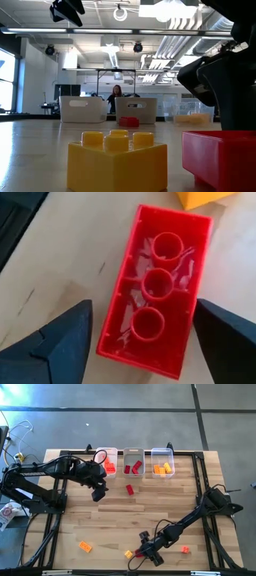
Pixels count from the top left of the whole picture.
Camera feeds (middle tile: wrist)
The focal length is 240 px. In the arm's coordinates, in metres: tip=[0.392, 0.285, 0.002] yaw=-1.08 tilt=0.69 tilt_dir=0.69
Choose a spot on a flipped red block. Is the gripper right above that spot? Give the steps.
Flipped red block: at (156, 290)
Going straight down, the gripper lands at: (148, 309)
Error right in the image ≈ 0.004 m
Error up in the image ≈ 0.007 m
Image right, in the arm's axes = (cos(yaw), sin(yaw)) = (cos(-1.08), sin(-1.08)) = (0.471, -0.882)
Image up, in the arm's axes = (-sin(yaw), cos(yaw)) = (0.882, 0.471)
Move = error right × image right + error up × image up = 0.004 × (0.471, -0.882) + 0.007 × (0.882, 0.471) = (0.008, 0.000) m
New position = tip + move = (0.392, 0.285) + (0.008, 0.000) = (0.400, 0.285) m
Length of the move = √(0.008² + 0.000²) = 0.008 m
Lined up (within 0.02 m)? 0.008 < 0.02, so yes
